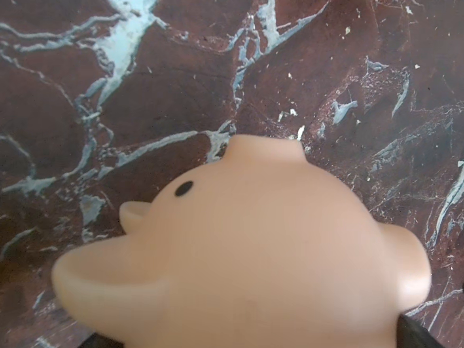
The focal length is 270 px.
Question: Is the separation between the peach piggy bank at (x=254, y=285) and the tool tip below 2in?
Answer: yes

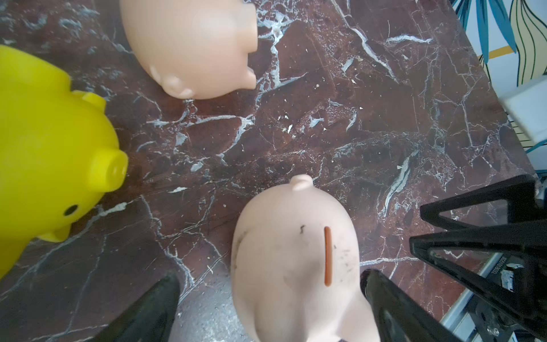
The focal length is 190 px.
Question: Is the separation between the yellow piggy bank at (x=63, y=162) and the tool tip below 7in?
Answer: yes

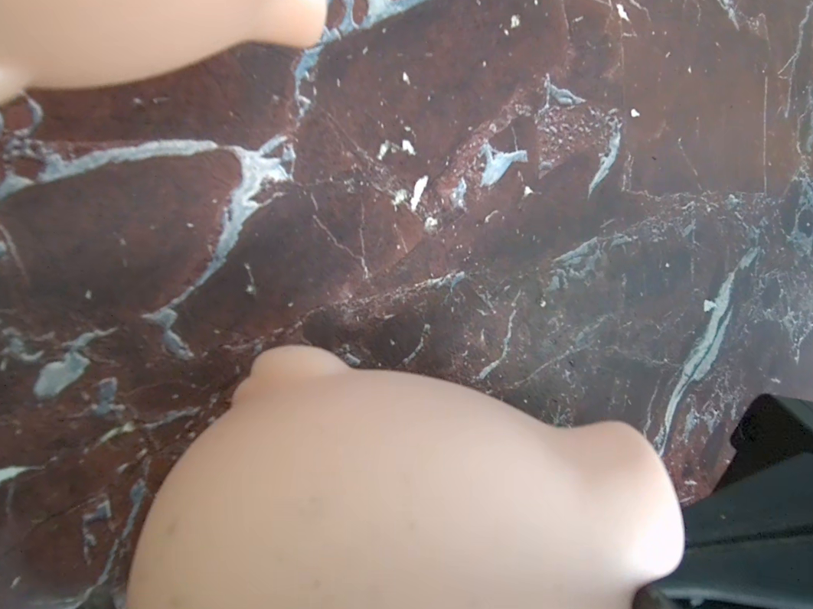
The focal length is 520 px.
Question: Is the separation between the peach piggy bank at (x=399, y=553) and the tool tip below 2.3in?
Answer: yes

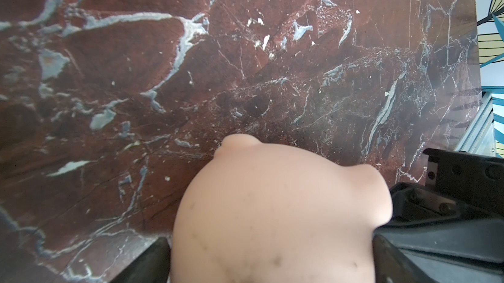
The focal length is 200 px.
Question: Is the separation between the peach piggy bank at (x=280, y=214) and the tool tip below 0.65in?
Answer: no

